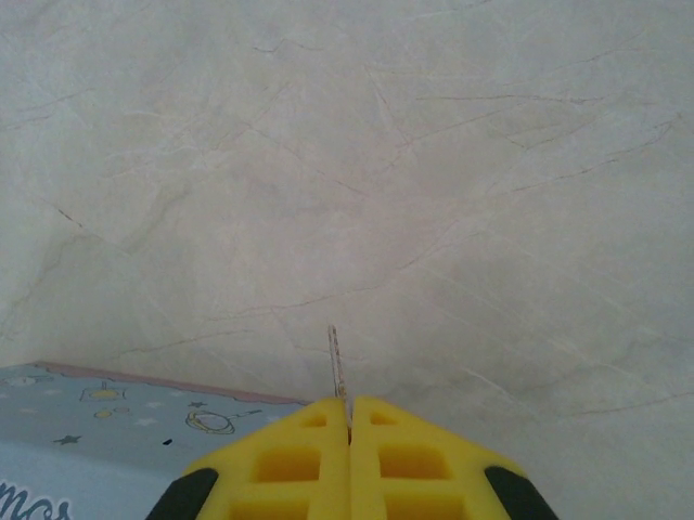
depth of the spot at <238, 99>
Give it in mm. ~179 mm
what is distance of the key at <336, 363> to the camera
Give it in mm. ~159 mm
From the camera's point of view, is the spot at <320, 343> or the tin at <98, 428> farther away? the spot at <320, 343>
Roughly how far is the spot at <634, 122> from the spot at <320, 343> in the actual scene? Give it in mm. ~130 mm
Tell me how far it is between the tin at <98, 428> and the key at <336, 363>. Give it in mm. ~79 mm
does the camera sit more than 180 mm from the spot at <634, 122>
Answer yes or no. no
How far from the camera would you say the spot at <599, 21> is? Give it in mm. ~141 mm
